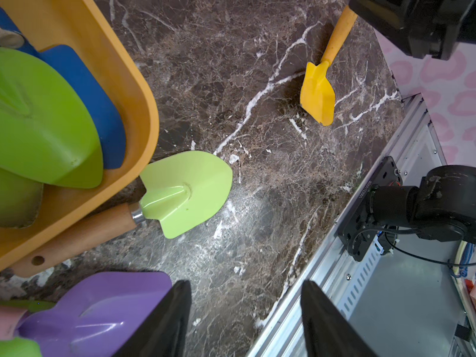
the purple shovel @ x=94, y=319 forward offset from the gripper tips along the approach axis: 30 mm.
the light green shovel @ x=187, y=181 left/right from fingers: Left by 59 mm.
planar fingertip move to the yellow shovel @ x=318, y=94: Right by 111 mm, up by 57 mm.
jaw tips to the yellow shovel @ x=318, y=94 forward along the gripper's pointing direction: 259 mm.
tool tip to the light green shovel @ x=187, y=181 along axis: 119 mm.
